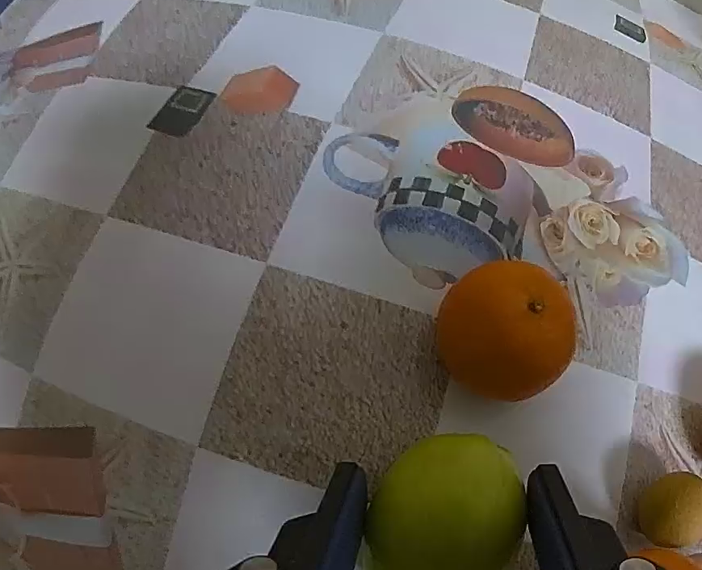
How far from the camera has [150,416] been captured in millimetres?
139

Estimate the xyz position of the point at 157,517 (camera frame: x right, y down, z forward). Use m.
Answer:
(-0.060, 0.065, 0.127)

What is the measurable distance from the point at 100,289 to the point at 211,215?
4.6cm

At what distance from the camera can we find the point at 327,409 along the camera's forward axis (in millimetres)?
143

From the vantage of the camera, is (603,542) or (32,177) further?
(32,177)

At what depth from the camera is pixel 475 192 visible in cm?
17.4

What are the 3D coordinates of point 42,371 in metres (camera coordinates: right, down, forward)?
(-0.106, 0.025, 0.143)

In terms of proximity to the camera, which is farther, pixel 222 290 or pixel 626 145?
pixel 626 145

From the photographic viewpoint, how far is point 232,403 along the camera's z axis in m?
0.142

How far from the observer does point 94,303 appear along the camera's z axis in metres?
0.153

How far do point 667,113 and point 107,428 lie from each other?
278 millimetres

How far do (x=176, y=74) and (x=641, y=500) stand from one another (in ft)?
0.791

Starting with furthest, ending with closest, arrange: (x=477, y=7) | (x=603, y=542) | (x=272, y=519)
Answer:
(x=477, y=7) > (x=272, y=519) > (x=603, y=542)

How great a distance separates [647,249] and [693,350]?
4.4 cm

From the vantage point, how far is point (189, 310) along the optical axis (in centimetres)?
15.3

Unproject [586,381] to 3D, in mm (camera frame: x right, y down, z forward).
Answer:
(78, 31, 149)

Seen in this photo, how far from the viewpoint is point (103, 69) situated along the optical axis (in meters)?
0.196

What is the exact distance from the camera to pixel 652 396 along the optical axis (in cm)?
14.8

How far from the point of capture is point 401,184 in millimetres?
174

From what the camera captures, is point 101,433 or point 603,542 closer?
point 603,542

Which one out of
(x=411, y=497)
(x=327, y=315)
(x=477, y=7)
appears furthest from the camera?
(x=477, y=7)

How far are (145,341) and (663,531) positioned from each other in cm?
17.2

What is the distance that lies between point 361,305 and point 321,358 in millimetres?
21
